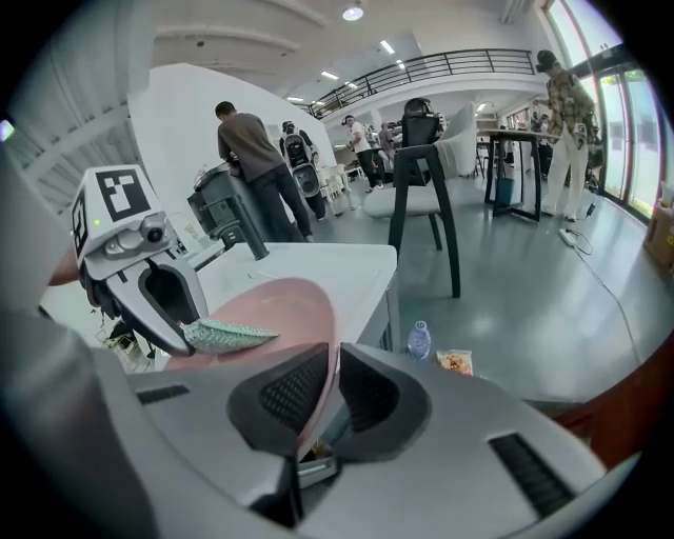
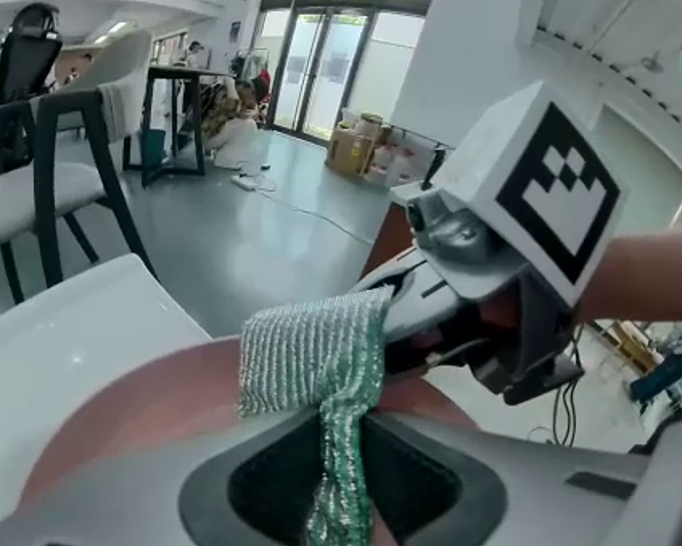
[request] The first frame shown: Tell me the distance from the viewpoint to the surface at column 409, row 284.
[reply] About 30.8 inches from the camera.
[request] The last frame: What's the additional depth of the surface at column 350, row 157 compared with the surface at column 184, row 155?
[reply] My estimate is 44.8 inches.
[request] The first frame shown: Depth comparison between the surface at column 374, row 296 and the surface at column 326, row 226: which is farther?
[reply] Looks like the surface at column 326, row 226.
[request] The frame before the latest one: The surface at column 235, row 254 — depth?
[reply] Roughly 21.3 inches from the viewpoint.
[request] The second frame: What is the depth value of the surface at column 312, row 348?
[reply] It's 4.2 inches away.
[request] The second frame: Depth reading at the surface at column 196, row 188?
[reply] I'd say 56.7 inches.
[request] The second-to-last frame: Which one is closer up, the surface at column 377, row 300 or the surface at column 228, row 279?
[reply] The surface at column 377, row 300 is closer to the camera.
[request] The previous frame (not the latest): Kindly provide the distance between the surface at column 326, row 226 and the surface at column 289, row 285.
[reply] Close to 74.7 inches.
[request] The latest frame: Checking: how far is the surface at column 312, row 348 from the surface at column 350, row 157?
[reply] Best guess: 122.3 inches.
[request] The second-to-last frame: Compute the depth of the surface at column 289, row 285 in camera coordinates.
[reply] Roughly 7.6 inches.
